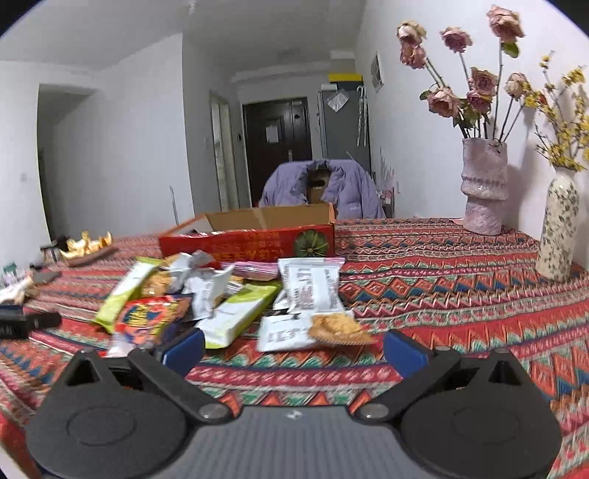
How far back from the long green packet at column 125, row 290 is the spot at column 80, row 153 along the optical axis? (Unit: inches) A rough figure will do.
~90 inches

Which of these two is further from the camera: the spot at column 463, row 234, the spot at column 246, row 71?
The spot at column 246, row 71

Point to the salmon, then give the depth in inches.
I can't spot any salmon.

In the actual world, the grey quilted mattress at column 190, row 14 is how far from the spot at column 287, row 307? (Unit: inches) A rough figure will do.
I can't spot any grey quilted mattress.

Compute the depth of the open red cardboard box in camera coordinates. (Unit: inches) A rough figure will do.
~18 inches

From where this photo was taken, how far away is the spot at column 104, row 217? (Unit: inches) A rough figure will do.
~115 inches

